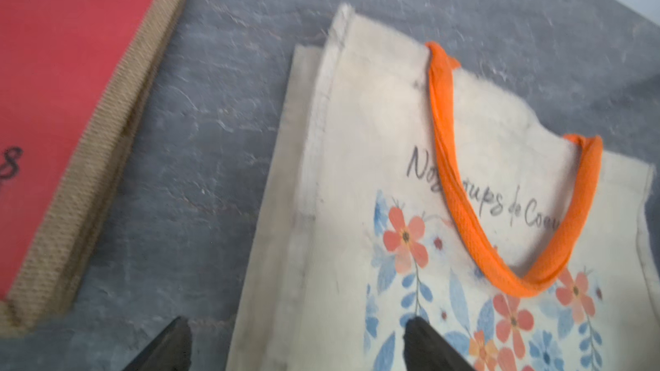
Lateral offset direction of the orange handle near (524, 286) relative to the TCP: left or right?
right
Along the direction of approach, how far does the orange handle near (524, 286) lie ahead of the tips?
7.7 centimeters
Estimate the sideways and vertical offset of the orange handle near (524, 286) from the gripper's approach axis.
right 15.9 centimeters, then down 7.0 centimeters
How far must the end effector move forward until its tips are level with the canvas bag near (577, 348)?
6.9 centimeters
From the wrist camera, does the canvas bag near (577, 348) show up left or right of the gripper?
right
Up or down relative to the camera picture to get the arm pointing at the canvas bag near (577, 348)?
down
